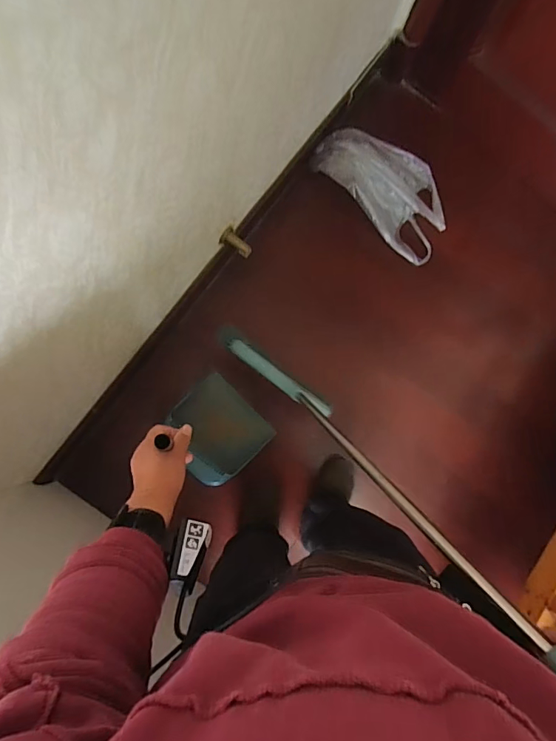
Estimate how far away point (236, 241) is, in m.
1.092
